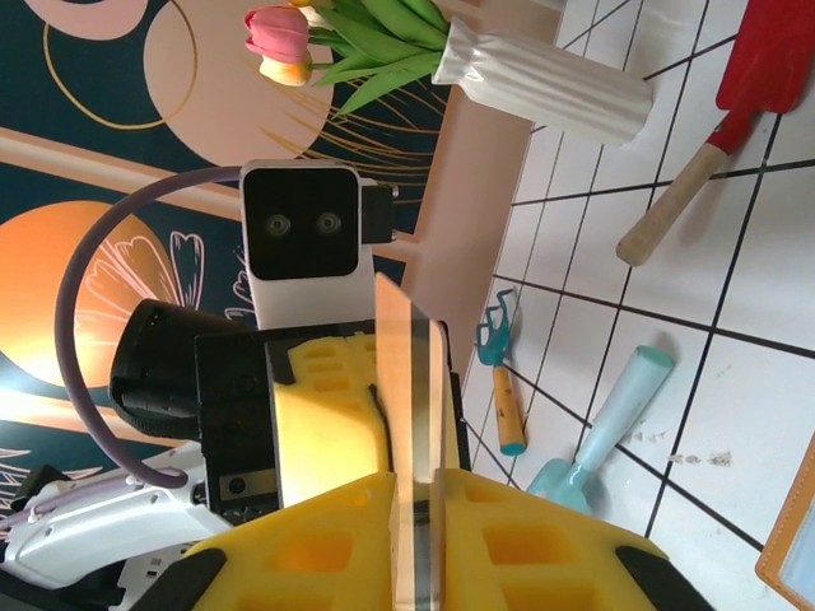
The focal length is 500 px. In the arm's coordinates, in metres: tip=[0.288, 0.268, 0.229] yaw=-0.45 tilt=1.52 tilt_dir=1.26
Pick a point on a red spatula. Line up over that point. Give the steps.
Red spatula: pixel (751, 77)
Where the gripper would land: right of the image
Offset right in the image: about 0.088 m, after correcting for the viewing angle (in raw pixels, the point is left of the landing spot)
Offset up in the image: about 0.280 m
Image right, in the arm's axes = (cos(yaw), sin(yaw)) = (cos(-0.45), sin(-0.45)) = (0.900, -0.435)
Image up, in the arm's axes = (-sin(yaw), cos(yaw)) = (0.435, 0.900)
Move = offset right * image right + offset up * image up = 0.088 * (0.900, -0.435) + 0.280 * (0.435, 0.900) = (0.201, 0.214) m
New position = tip + move = (0.288, 0.268) + (0.201, 0.214) = (0.489, 0.482) m
Distance to move = sqrt(0.201^2 + 0.214^2) = 0.294 m
Lined up already (within 0.02 m)? 0.294 >= 0.02, so no
